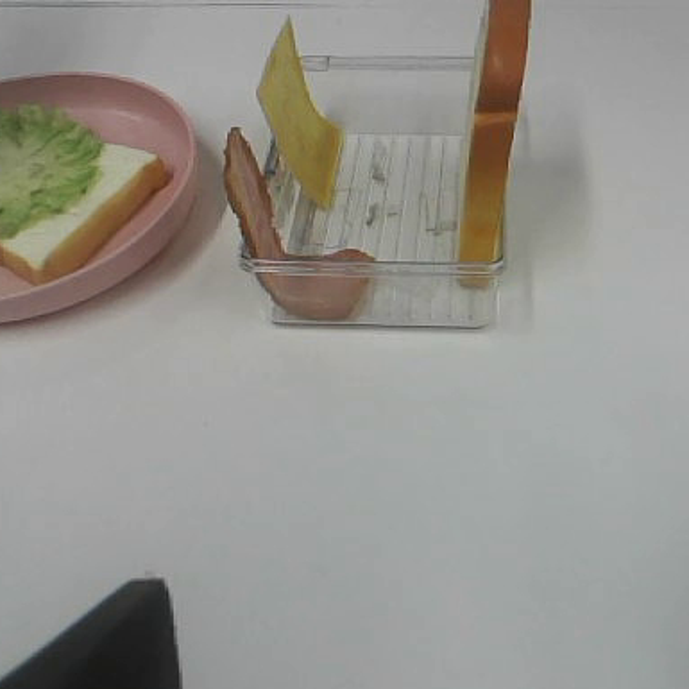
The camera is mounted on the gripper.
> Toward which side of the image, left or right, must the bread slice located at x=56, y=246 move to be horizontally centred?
Right.
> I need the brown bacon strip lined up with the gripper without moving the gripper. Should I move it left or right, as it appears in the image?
Right.
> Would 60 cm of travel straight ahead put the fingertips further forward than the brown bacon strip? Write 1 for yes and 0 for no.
1
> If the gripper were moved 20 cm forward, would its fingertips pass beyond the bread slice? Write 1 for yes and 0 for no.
0
